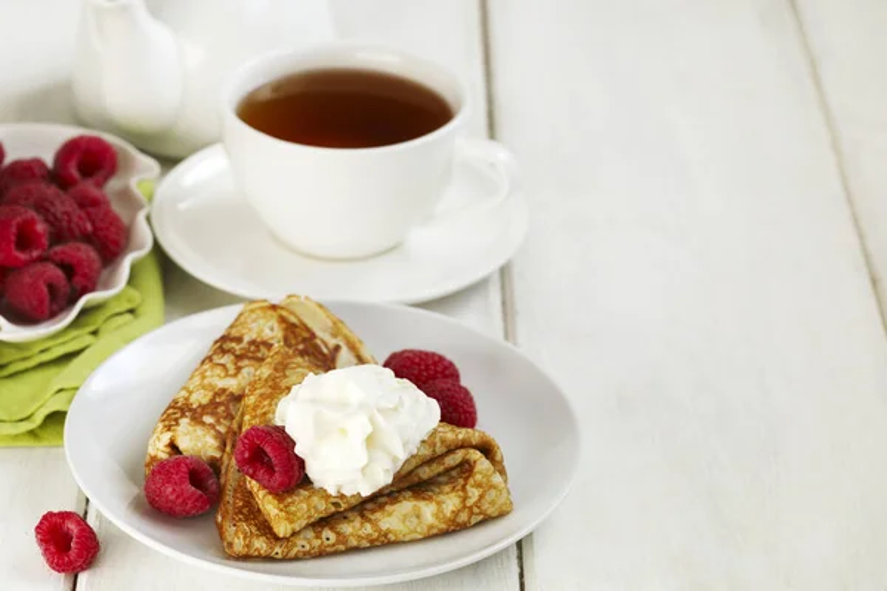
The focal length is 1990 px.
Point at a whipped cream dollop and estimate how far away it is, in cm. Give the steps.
Position in the image: (357, 426)
Edge pixels: (289, 433), (439, 415)
Apparent span = √((439 - 289)² + (433 - 415)²) = 151 px
Real span ≈ 4.9 cm
Depth = focal length · real span / apparent span = 1990 · 4.9 / 151 = 64.6 cm
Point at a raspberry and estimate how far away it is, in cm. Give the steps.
Position in the image: (422, 367)
Edge pixels: (385, 361), (457, 371)
Apparent span = √((457 - 385)² + (371 - 361)²) = 73 px
Real span ≈ 2.6 cm
Depth = focal length · real span / apparent span = 1990 · 2.6 / 73 = 70.9 cm
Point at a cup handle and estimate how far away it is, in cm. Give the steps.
Position in the image: (487, 161)
Edge pixels: (464, 213), (498, 144)
Apparent span = √((498 - 464)² + (213 - 144)²) = 77 px
Real span ≈ 3.4 cm
Depth = focal length · real span / apparent span = 1990 · 3.4 / 77 = 87.9 cm
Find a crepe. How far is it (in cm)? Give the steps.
Position in the image: (355, 520)
Edge pixels: (222, 485), (509, 494)
Apparent span = √((509 - 222)² + (494 - 485)²) = 287 px
Real span ≈ 9.3 cm
Depth = focal length · real span / apparent span = 1990 · 9.3 / 287 = 64.5 cm
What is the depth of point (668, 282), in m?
0.834
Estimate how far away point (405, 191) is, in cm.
79.3
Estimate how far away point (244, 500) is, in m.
0.643
